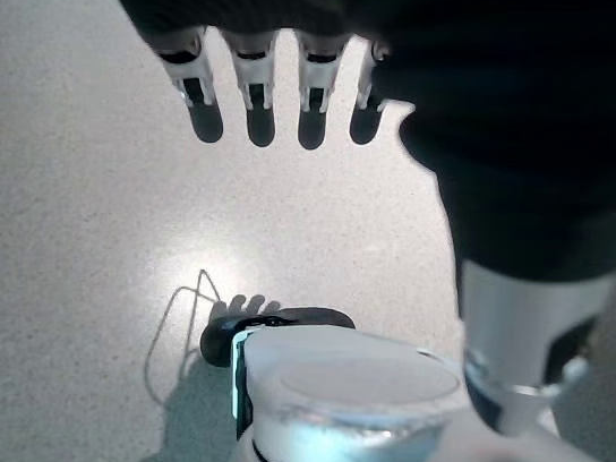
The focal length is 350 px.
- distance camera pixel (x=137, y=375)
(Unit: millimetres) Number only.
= 384
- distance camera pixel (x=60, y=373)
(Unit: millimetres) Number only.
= 366
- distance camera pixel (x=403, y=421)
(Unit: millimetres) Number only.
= 102
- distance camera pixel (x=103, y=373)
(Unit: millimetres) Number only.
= 377
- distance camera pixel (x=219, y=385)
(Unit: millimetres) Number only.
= 401
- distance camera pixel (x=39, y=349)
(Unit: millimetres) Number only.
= 369
